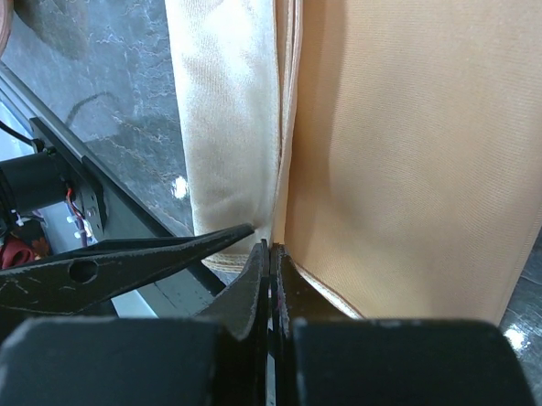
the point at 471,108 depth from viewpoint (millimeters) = 96
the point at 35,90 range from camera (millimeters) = 434
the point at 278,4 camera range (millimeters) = 127
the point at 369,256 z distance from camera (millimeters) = 140
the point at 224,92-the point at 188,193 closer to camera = point at 224,92
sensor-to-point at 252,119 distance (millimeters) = 155
